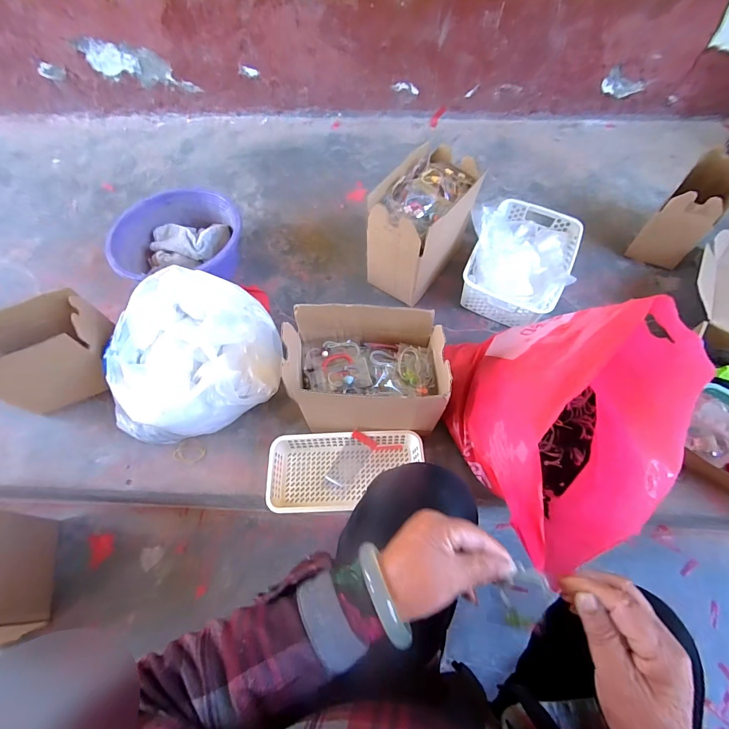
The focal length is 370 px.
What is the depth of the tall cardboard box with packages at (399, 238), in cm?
80.6
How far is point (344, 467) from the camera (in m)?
0.628
